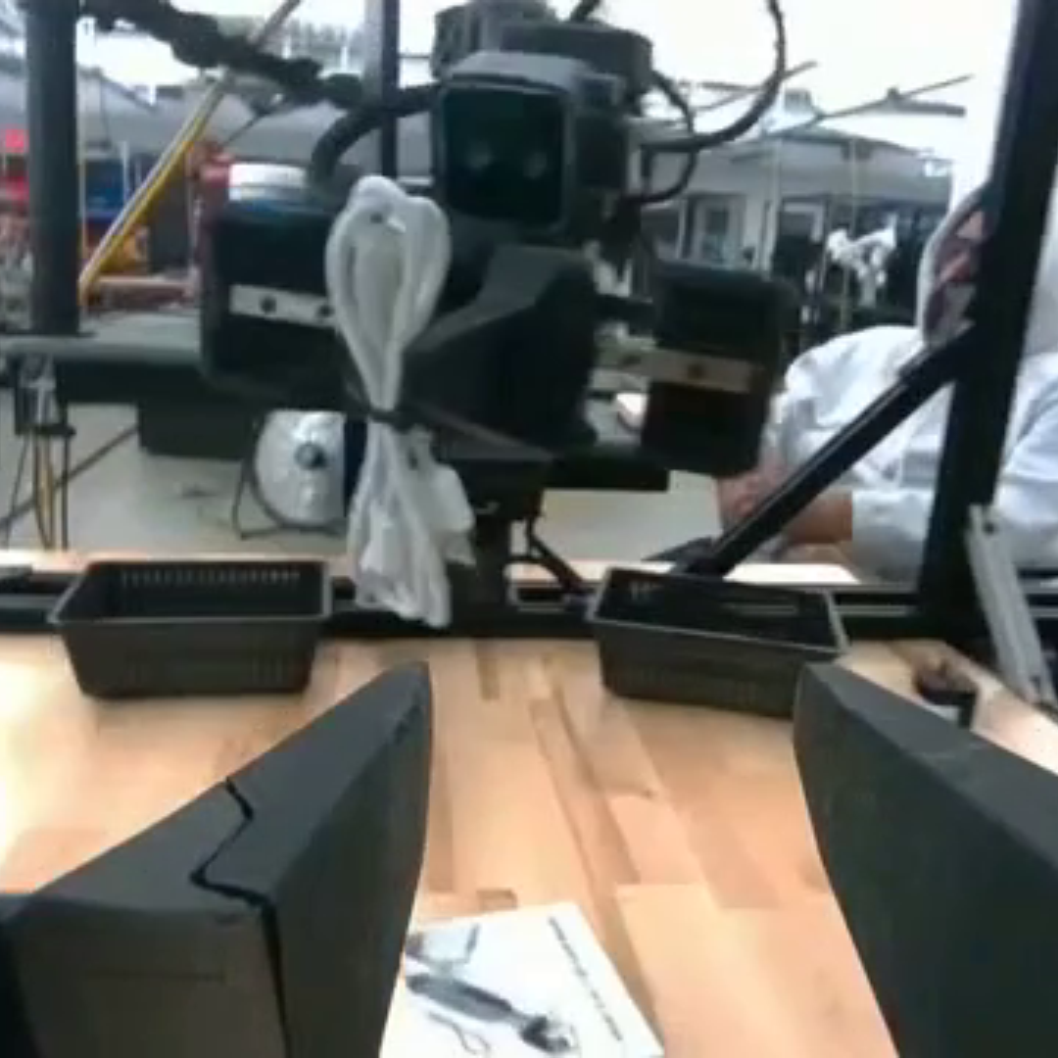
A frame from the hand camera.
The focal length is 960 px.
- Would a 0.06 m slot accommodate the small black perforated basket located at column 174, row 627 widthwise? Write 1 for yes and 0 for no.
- 0
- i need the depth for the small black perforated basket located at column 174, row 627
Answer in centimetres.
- It's roughly 53.8 cm from the lens.
